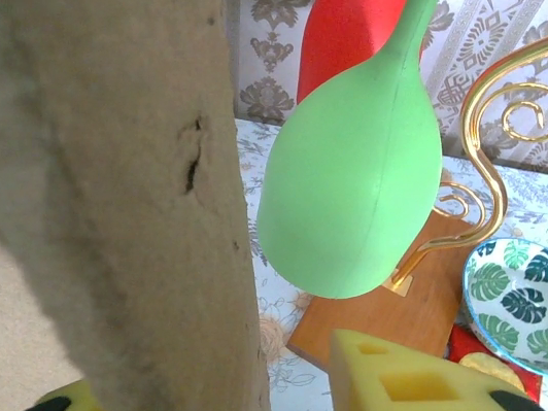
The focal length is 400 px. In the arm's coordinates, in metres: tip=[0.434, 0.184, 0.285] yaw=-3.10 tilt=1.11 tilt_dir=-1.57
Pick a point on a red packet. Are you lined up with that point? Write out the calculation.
Red packet: pixel (464, 342)
Going straight down, the gripper lands: below the picture
Gap right in the picture ≈ 0.184 m
Gap up in the picture ≈ 0.085 m
Picture right, in the arm's axes = (cos(yaw), sin(yaw)) = (cos(-3.10), sin(-3.10)) = (-0.999, -0.042)
Picture up, in the arm's axes = (-sin(yaw), cos(yaw)) = (0.042, -0.999)
Move = gap right * picture right + gap up * picture up = 0.184 * (-0.999, -0.042) + 0.085 * (0.042, -0.999) = (-0.180, -0.093) m
New position = tip + move = (0.434, 0.184) + (-0.180, -0.093) = (0.254, 0.091) m
Length of the move = sqrt((-0.180)^2 + (-0.093)^2) = 0.203 m
Lined up (within 0.02 m)? 0.203 >= 0.02, so no
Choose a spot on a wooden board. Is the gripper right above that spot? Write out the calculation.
Wooden board: pixel (416, 320)
Going straight down, the gripper lands: below the picture
Gap right in the picture ≈ 0.144 m
Gap up in the picture ≈ 0.104 m
Picture right, in the arm's axes = (cos(yaw), sin(yaw)) = (cos(-3.10), sin(-3.10)) = (-0.999, -0.042)
Picture up, in the arm's axes = (-sin(yaw), cos(yaw)) = (0.042, -0.999)
Move = gap right * picture right + gap up * picture up = 0.144 * (-0.999, -0.042) + 0.104 * (0.042, -0.999) = (-0.139, -0.110) m
New position = tip + move = (0.434, 0.184) + (-0.139, -0.110) = (0.295, 0.074) m
Length of the move = sqrt((-0.139)^2 + (-0.110)^2) = 0.177 m
Lined up (within 0.02 m)? 0.177 >= 0.02, so no
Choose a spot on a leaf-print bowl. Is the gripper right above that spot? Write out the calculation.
Leaf-print bowl: pixel (531, 305)
Going straight down, the gripper lands: below the picture
Gap right in the picture ≈ 0.264 m
Gap up in the picture ≈ 0.121 m
Picture right, in the arm's axes = (cos(yaw), sin(yaw)) = (cos(-3.10), sin(-3.10)) = (-0.999, -0.042)
Picture up, in the arm's axes = (-sin(yaw), cos(yaw)) = (0.042, -0.999)
Move = gap right * picture right + gap up * picture up = 0.264 * (-0.999, -0.042) + 0.121 * (0.042, -0.999) = (-0.259, -0.132) m
New position = tip + move = (0.434, 0.184) + (-0.259, -0.132) = (0.175, 0.052) m
Length of the move = sqrt((-0.259)^2 + (-0.132)^2) = 0.291 m
Lined up (within 0.02 m)? 0.291 >= 0.02, so no
